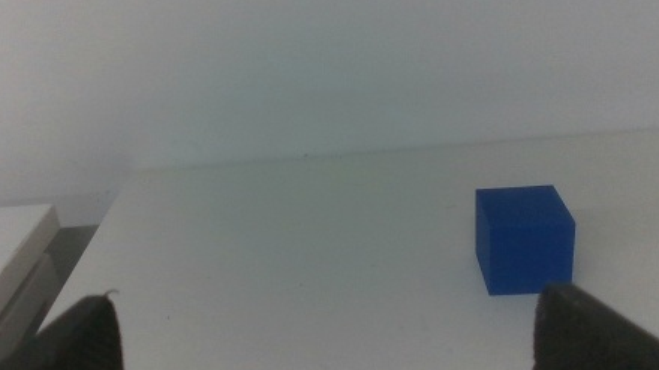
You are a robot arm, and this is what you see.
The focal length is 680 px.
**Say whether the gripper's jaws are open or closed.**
The gripper's jaws are open.

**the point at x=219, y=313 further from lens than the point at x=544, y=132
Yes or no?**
no

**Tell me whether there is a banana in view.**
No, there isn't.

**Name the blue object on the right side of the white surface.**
A cube

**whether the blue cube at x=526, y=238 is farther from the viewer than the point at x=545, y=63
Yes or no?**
no

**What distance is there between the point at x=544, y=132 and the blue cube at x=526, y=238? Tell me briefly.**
About 10 inches, straight-line.

